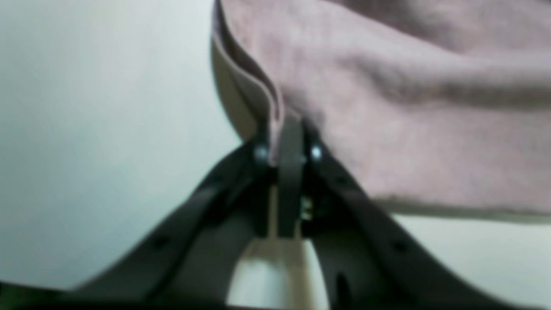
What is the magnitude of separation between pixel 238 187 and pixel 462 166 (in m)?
0.11

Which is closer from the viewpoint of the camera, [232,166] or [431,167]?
[232,166]

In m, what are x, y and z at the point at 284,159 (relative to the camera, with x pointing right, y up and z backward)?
(0.003, -0.001, -0.096)

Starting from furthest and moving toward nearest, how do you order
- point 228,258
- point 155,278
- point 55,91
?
point 55,91 > point 228,258 > point 155,278

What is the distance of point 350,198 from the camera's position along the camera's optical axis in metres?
0.08

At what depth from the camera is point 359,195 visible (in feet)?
0.26

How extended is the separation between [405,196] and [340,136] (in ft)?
0.13

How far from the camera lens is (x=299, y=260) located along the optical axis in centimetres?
12.7

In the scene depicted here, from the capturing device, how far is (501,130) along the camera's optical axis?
13.6cm

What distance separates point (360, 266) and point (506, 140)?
11.9cm

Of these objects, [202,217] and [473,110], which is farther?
[473,110]

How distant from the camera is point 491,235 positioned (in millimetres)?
134

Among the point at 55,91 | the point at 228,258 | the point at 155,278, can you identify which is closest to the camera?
the point at 155,278

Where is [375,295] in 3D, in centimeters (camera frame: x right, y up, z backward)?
(2.2, -3.0, -6.1)

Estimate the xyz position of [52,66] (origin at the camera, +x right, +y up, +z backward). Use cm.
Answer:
(-9.7, 3.9, -12.4)

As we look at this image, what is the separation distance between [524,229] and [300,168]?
12.3 centimetres

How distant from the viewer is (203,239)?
69mm

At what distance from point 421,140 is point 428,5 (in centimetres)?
6.9

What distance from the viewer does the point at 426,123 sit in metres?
0.14

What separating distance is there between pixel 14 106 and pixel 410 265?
16.0 centimetres

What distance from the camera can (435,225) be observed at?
132 mm

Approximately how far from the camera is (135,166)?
0.413ft

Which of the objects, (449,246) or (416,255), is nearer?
(416,255)
